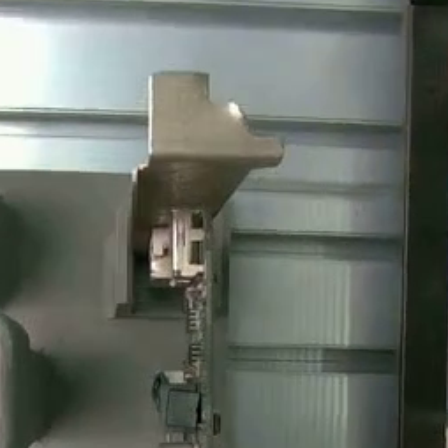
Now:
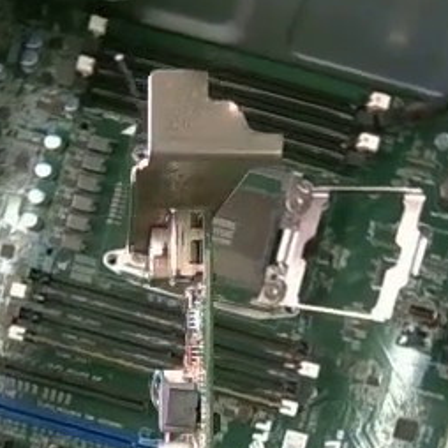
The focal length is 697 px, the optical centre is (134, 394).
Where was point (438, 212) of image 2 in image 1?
out of view
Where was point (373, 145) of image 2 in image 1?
out of view
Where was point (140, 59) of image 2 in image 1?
out of view
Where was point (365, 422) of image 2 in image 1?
out of view
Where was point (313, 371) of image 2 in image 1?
out of view
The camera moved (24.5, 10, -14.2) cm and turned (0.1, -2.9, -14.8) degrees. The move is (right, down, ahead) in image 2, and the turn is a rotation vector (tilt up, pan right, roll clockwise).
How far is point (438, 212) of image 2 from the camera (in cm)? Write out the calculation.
Same point in image 1: out of view, so can't triangulate
Depth ≈ 35.4 cm
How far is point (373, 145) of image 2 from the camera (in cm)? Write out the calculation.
Same point in image 1: out of view, so can't triangulate
Depth ≈ 33.5 cm
